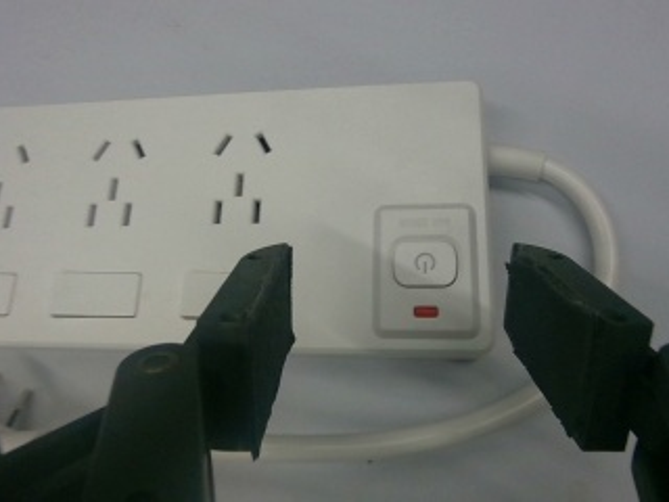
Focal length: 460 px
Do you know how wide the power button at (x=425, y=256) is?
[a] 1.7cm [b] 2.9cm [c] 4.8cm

[a]

